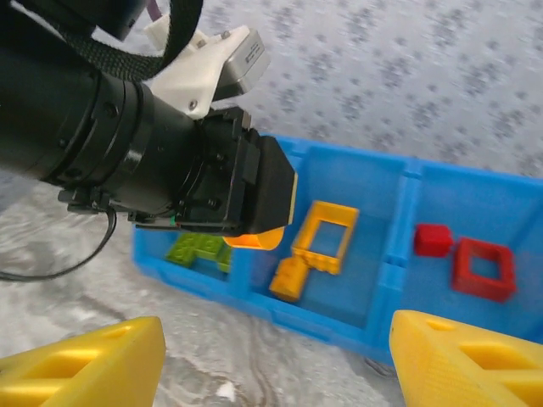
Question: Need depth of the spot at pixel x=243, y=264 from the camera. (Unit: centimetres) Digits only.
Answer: 35.8

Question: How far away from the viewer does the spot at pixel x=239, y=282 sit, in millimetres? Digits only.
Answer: 365

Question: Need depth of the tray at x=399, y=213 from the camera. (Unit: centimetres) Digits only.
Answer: 36.5

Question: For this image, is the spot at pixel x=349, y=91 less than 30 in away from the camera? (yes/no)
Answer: Yes.

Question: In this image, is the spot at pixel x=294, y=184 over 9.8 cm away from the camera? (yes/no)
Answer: Yes.

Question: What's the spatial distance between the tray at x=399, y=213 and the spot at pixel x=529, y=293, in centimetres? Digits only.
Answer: 15.8

